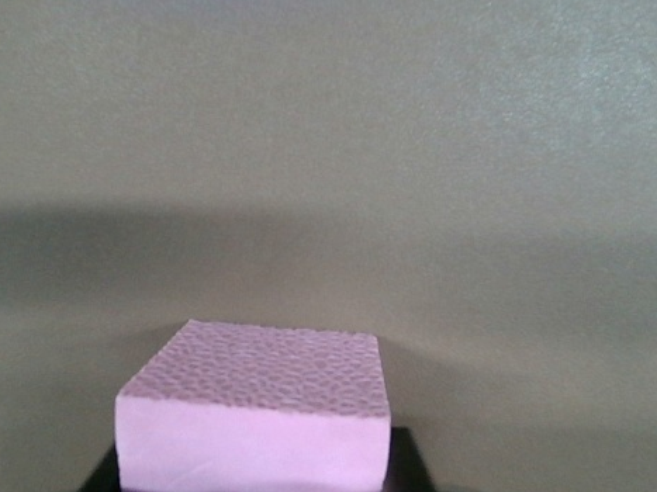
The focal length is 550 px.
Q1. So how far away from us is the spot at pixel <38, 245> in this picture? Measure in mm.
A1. Estimated at 169mm.

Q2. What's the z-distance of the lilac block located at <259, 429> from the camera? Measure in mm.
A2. Maybe 111mm.

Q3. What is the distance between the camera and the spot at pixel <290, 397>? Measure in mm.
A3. Its depth is about 119mm.

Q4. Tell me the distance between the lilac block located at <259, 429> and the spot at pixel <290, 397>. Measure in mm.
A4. Around 11mm.

